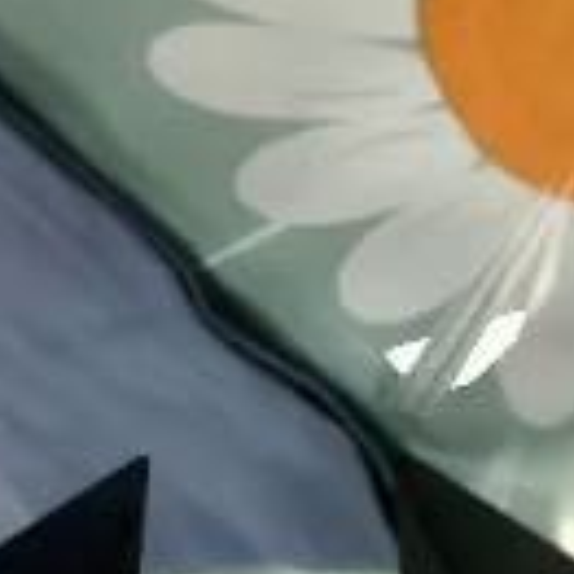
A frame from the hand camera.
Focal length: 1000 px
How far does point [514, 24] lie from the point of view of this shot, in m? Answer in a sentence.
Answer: The camera is separated from point [514, 24] by 0.116 m.
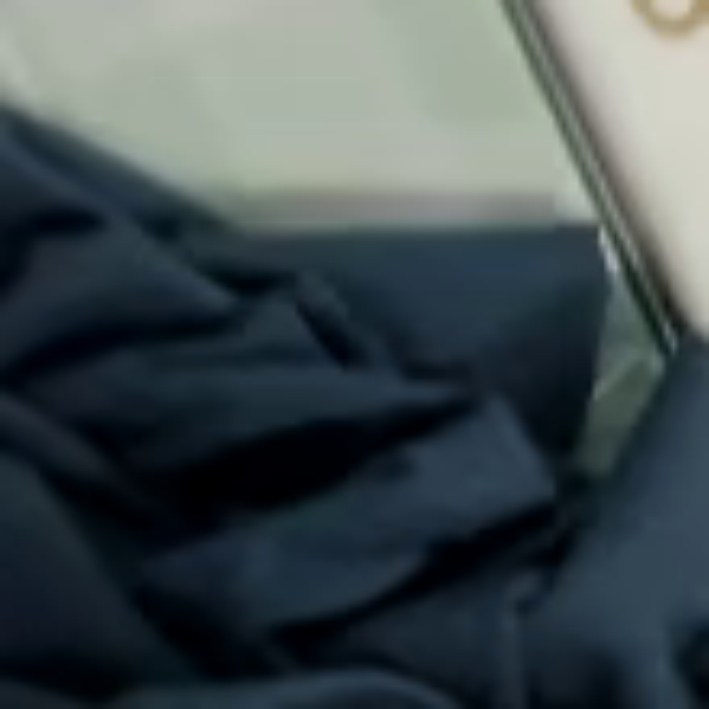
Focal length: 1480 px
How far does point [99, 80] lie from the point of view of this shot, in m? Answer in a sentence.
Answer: The camera is separated from point [99, 80] by 0.306 m.
